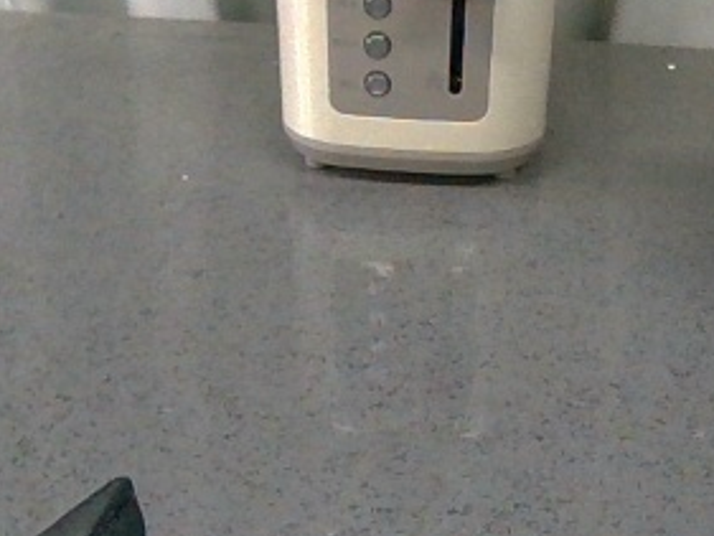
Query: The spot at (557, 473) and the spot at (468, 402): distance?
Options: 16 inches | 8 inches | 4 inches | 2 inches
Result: 2 inches
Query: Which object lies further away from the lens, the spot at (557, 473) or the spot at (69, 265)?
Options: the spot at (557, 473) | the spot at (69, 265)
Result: the spot at (69, 265)
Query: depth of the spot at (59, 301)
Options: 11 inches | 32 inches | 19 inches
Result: 19 inches
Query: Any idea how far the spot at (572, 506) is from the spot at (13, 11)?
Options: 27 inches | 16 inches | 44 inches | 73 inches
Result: 27 inches
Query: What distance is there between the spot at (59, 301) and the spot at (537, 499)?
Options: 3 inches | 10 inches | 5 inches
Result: 10 inches
